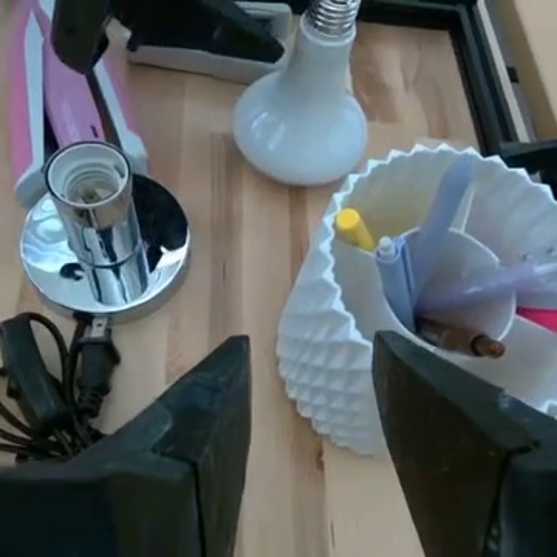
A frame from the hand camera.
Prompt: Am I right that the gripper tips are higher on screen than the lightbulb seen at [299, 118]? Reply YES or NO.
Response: NO.

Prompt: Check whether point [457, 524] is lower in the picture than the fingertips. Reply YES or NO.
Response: YES.

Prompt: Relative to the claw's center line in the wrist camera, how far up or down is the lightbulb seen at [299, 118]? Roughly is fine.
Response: A correction of 41 mm up.

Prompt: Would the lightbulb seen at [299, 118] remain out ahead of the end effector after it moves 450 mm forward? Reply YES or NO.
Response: NO

